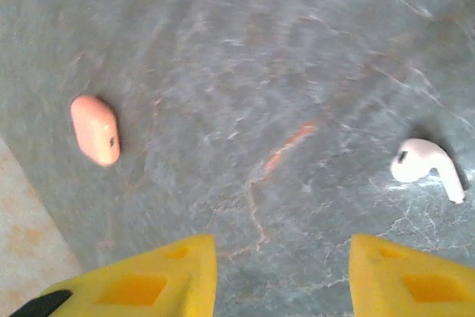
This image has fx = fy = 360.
(1) Left or right of the claw is the earbud?
Solution: right
(2) In the direction the gripper is pointing, how far off is the earbud?
Solution: 5.1 centimeters
